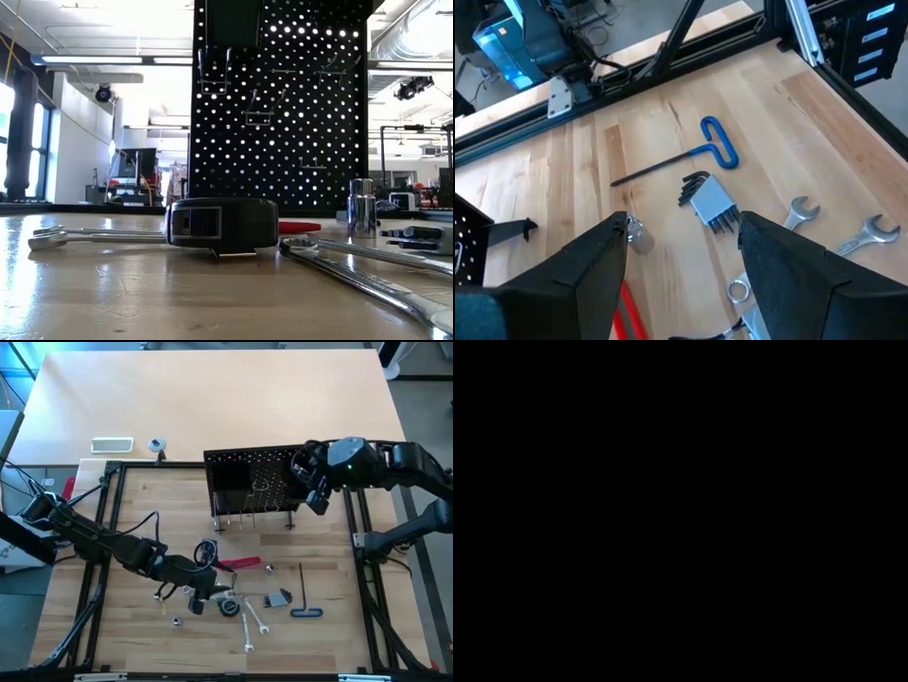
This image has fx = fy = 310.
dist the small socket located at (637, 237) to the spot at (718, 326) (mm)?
Between the small socket located at (637, 237) and the spot at (718, 326), the distance is 124mm.
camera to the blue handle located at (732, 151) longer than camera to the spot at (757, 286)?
Yes
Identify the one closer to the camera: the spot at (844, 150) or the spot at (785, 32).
Of the spot at (844, 150) and the spot at (785, 32), the one in front from the camera's view is the spot at (844, 150).
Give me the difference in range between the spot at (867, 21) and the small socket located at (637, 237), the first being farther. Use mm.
The extra depth of the spot at (867, 21) over the small socket located at (637, 237) is 211mm.
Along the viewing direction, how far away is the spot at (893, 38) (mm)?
The spot at (893, 38) has a depth from the camera of 593mm.
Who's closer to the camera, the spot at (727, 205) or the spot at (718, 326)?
Between the spot at (718, 326) and the spot at (727, 205), the nearer to the camera turns out to be the spot at (718, 326).
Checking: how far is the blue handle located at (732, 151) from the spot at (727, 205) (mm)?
The vector from the blue handle located at (732, 151) to the spot at (727, 205) has a length of 90mm.
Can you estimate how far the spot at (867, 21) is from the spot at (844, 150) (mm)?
The spot at (844, 150) and the spot at (867, 21) are 323mm apart.
